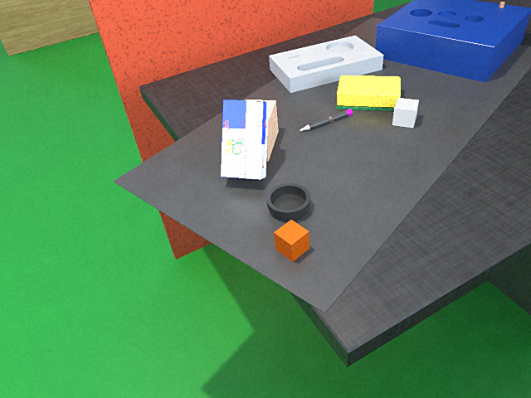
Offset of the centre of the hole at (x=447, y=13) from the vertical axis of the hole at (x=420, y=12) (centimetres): 4.5
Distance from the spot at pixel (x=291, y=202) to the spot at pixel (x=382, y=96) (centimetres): 24.8
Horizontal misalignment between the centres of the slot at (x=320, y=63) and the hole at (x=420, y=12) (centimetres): 22.0
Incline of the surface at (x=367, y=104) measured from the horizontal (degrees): 89
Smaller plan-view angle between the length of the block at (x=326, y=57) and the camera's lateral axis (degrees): 20
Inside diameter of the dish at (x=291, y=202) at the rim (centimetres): 4.3
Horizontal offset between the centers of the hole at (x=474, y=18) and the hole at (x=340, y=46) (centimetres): 22.9
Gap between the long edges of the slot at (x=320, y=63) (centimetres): 2.5
